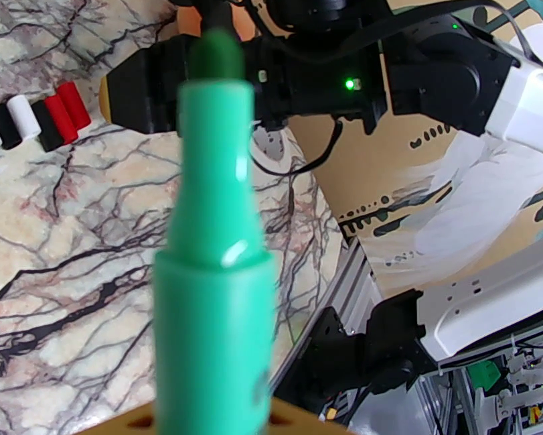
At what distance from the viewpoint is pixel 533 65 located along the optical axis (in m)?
0.229

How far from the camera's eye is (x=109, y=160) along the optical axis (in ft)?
1.139

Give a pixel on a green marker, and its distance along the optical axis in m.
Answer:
(215, 265), 0.046 m

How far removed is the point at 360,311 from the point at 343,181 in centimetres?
21.6

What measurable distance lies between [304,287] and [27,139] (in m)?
0.372

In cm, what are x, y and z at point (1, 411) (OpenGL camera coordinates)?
(-14.9, -11.6, -20.2)

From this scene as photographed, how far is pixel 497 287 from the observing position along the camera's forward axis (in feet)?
1.193

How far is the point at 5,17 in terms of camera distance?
290 millimetres

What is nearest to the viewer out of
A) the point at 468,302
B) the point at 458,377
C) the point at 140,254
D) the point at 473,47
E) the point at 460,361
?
the point at 473,47

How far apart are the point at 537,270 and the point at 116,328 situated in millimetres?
352

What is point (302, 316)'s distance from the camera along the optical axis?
0.521m

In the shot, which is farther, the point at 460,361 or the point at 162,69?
the point at 460,361

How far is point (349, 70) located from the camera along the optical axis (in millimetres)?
255

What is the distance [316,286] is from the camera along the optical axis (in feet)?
1.893

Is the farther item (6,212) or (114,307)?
(114,307)

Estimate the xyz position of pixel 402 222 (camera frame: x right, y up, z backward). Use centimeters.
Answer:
(22.3, -1.0, -73.3)

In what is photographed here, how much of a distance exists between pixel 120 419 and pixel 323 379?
42.7cm

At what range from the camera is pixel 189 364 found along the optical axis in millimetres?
47
